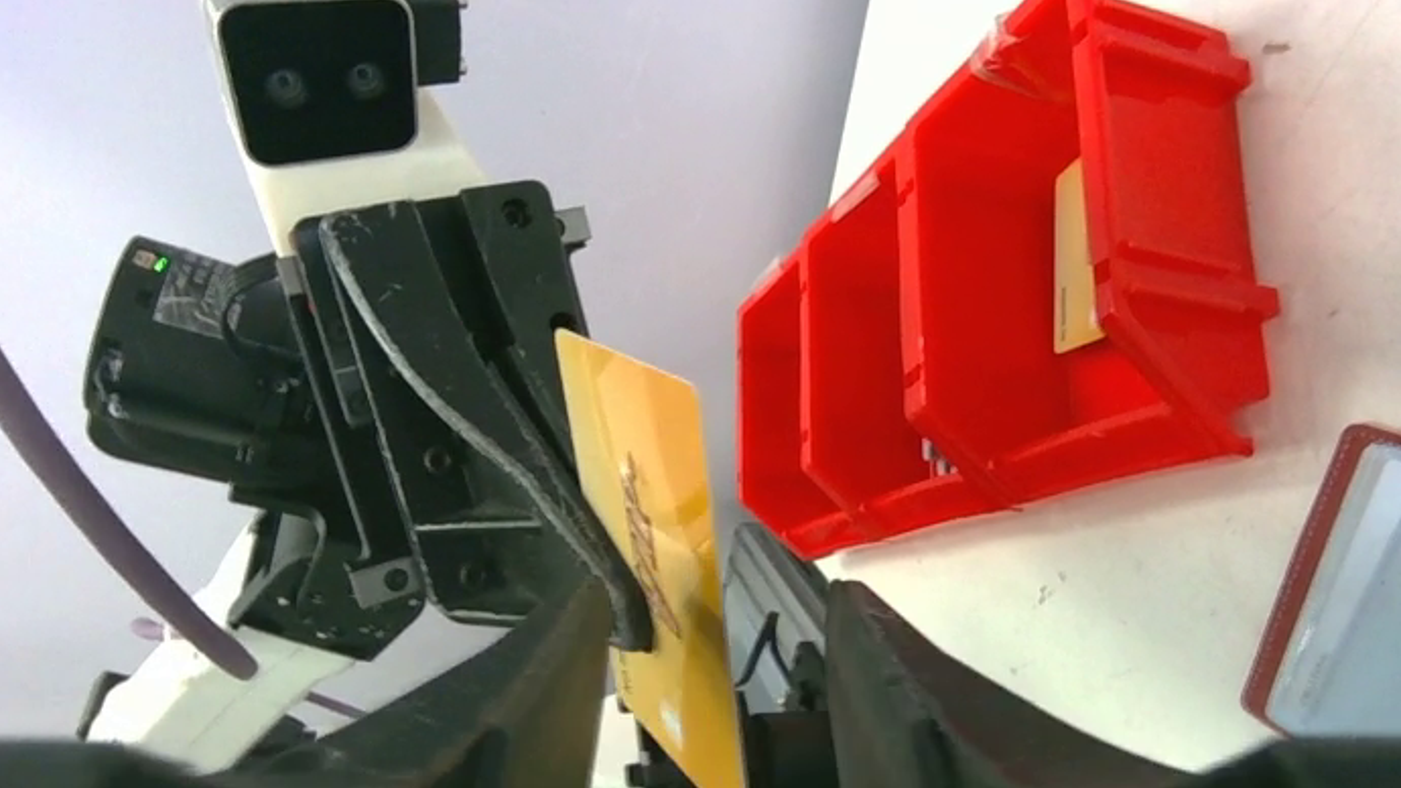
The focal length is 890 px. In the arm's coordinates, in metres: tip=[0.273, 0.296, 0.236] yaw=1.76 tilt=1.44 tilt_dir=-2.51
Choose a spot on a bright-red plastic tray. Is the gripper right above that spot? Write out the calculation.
Bright-red plastic tray: at (920, 421)
Going straight down, the gripper lands at: (714, 589)
Gap right in the image ≈ -0.181 m (as if seen from straight overhead; perspective puts the point's pixel right of the landing spot)
Gap up in the image ≈ 0.099 m
Image right, in the arm's axes = (cos(yaw), sin(yaw)) = (cos(1.76), sin(1.76)) = (-0.188, 0.982)
Image up, in the arm's axes = (-sin(yaw), cos(yaw)) = (-0.982, -0.188)
Move = gap right · image right + gap up · image up = -0.181 · (-0.188, 0.982) + 0.099 · (-0.982, -0.188) = (-0.063, -0.196) m
New position = tip + move = (0.273, 0.296) + (-0.063, -0.196) = (0.210, 0.100) m
Distance to move = √((-0.063)² + (-0.196)²) = 0.206 m
Lined up (within 0.02 m)? 0.206 ≥ 0.02, so no
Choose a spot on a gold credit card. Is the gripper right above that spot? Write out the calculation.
Gold credit card: at (628, 401)
Going straight down, the gripper lands at: (714, 589)
Gap right in the image ≈ 0.006 m (as if seen from straight overhead; perspective puts the point's pixel left of the landing spot)
Gap up in the image ≈ 0.029 m
Image right, in the arm's axes = (cos(yaw), sin(yaw)) = (cos(1.76), sin(1.76)) = (-0.188, 0.982)
Image up, in the arm's axes = (-sin(yaw), cos(yaw)) = (-0.982, -0.188)
Move = gap right · image right + gap up · image up = 0.006 · (-0.188, 0.982) + 0.029 · (-0.982, -0.188) = (-0.030, 0.000) m
New position = tip + move = (0.273, 0.296) + (-0.030, 0.000) = (0.243, 0.296) m
Distance to move = √((-0.030)² + 0.000²) = 0.030 m
Lined up (within 0.02 m)? 0.030 ≥ 0.02, so no
